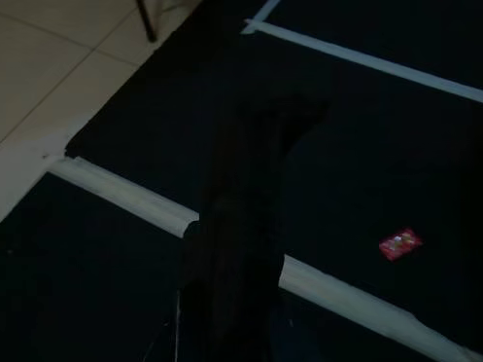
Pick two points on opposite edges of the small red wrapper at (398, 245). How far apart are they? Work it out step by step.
True span ≈ 8.1 cm
Opposite edges: (382, 254), (416, 235)
Apparent span = √((416 - 382)² + (254 - 235)²) = 39 px
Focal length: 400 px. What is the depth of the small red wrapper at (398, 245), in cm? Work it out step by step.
Distance = focal length · true span / apparent span = 400 · 8.1 / 39 = 83.1 cm
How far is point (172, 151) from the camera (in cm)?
95.1
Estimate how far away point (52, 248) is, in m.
0.867
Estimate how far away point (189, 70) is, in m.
1.075
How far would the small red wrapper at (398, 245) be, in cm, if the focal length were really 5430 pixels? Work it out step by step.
Distance = focal length · true span / apparent span = 5430 · 8.1 / 39 = 1127.8 cm
